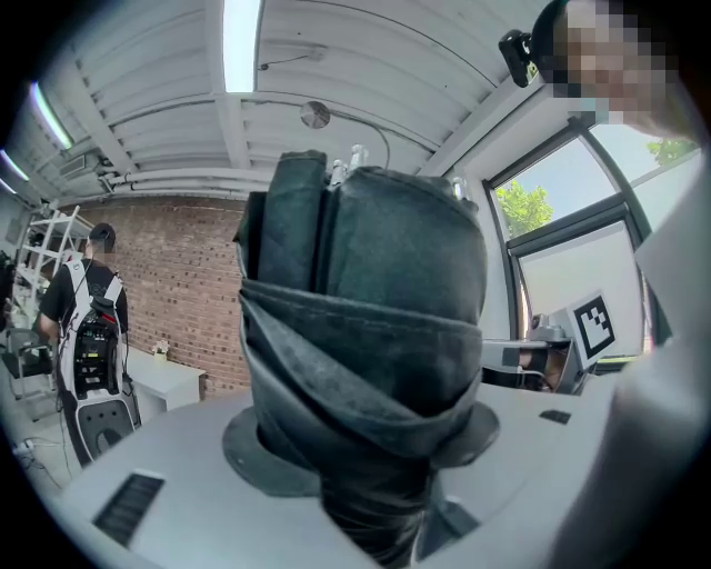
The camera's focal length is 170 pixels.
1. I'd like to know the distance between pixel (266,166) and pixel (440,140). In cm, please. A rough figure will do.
178
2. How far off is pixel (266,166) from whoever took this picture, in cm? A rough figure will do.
147
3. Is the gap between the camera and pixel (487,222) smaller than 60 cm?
No.
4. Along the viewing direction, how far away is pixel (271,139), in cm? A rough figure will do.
116
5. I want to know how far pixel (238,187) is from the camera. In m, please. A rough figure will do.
1.28
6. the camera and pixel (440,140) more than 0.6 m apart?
Yes.
